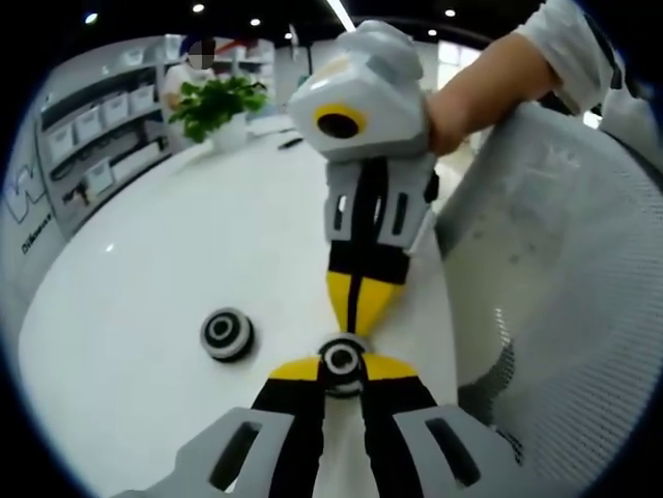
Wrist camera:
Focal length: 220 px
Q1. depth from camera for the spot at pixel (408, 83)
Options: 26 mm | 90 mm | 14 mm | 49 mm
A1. 90 mm

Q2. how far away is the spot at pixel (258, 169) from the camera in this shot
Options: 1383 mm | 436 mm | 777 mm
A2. 436 mm

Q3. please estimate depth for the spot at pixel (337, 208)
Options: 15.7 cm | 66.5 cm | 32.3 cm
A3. 15.7 cm

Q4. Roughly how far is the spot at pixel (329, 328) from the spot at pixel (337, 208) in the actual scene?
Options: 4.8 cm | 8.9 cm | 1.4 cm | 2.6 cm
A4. 8.9 cm

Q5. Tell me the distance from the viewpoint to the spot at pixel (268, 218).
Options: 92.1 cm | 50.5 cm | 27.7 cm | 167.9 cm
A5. 27.7 cm

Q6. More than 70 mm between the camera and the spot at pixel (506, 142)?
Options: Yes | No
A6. Yes

